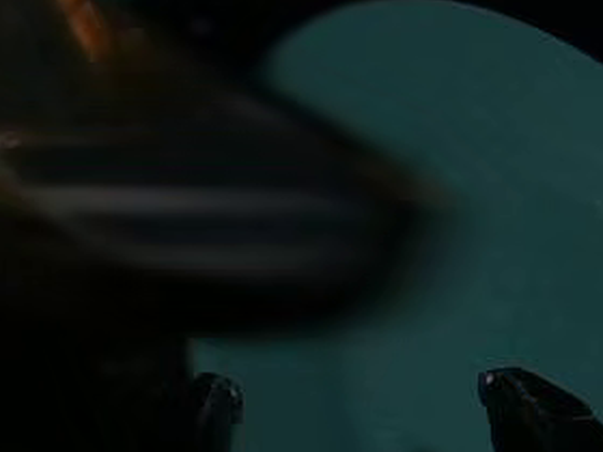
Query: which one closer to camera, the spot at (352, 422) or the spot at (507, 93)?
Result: the spot at (352, 422)
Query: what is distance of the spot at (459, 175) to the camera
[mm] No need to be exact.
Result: 192mm
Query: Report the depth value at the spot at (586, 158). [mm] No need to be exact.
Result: 220mm
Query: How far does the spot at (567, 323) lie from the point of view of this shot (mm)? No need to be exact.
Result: 195mm
